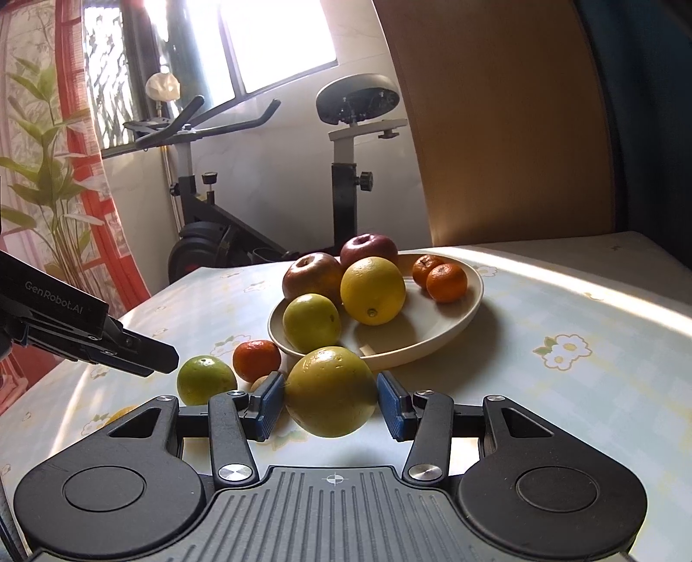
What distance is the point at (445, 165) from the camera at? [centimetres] 42.4cm
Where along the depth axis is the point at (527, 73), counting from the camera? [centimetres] 30.3cm
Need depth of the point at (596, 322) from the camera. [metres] 0.195m
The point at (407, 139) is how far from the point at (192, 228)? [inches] 32.1in
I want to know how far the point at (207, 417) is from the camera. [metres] 0.083m
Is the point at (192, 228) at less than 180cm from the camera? yes
